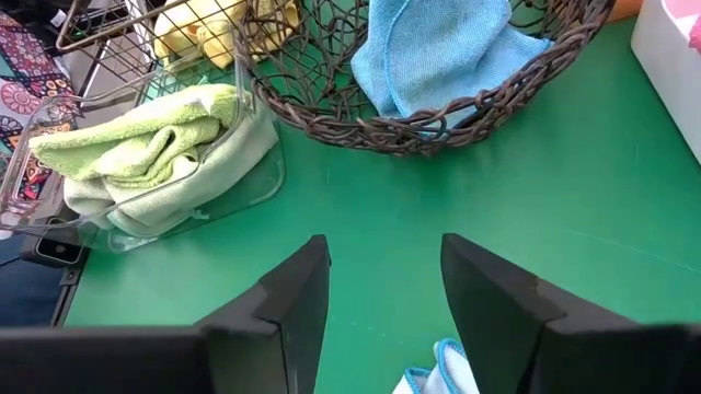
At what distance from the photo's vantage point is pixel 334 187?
35.5cm

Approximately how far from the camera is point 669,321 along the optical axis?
228 mm

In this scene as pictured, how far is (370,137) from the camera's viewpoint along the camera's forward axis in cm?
25.7

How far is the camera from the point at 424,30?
294 millimetres

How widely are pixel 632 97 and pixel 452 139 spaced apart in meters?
0.18

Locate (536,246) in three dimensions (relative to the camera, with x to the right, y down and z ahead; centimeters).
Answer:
(14.5, 4.0, 27.3)

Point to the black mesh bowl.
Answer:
[439,120]

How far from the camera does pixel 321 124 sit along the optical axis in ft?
0.86

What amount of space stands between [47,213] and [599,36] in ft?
1.93

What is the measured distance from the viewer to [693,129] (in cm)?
26.2

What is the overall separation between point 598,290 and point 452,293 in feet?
0.71

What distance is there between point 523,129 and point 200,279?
339 millimetres

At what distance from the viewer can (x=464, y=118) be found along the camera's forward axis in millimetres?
241

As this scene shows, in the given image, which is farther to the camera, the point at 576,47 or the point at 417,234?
the point at 417,234

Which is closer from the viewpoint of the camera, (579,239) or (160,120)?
(579,239)

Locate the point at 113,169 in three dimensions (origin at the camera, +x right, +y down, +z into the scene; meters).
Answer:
(-0.219, -0.024, 0.328)

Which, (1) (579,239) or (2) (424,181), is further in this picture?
(2) (424,181)

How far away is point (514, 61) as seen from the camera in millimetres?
286
